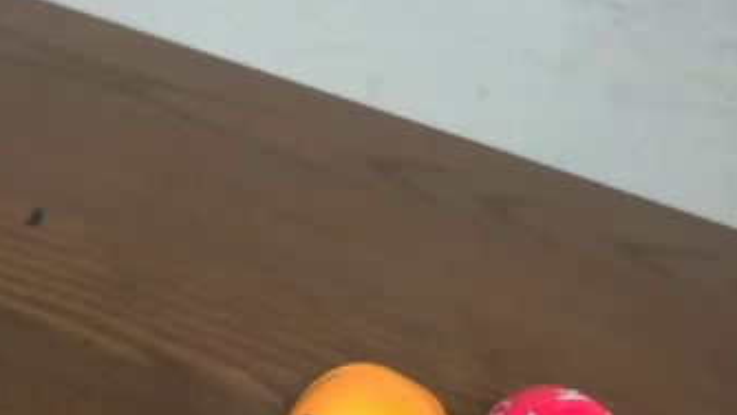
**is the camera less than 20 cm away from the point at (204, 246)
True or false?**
false

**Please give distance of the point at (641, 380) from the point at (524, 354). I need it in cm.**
around 7.2 cm

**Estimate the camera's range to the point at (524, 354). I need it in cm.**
around 38.6 cm

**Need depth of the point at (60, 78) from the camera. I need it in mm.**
around 506 mm

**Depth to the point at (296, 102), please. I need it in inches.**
around 22.8 in

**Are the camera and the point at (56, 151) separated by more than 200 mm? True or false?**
true

